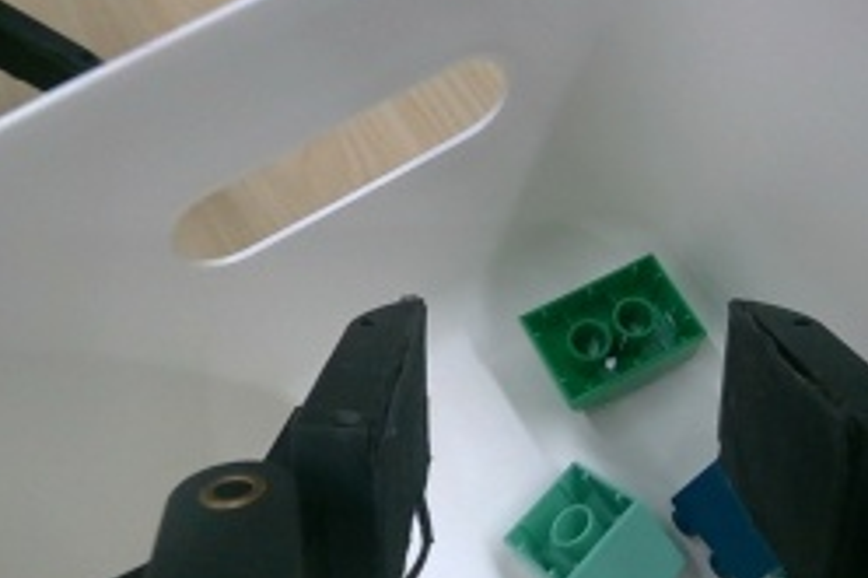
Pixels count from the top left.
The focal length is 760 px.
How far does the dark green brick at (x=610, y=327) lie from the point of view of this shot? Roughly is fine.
Approximately 231 mm.
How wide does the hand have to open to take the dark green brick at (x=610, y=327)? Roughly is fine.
Just about 47 mm.
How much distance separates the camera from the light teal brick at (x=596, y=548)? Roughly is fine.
Roughly 199 mm from the viewpoint.
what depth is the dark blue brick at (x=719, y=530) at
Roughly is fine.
Approximately 212 mm.
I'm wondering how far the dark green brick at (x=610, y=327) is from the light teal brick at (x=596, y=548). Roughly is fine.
The distance is about 66 mm.
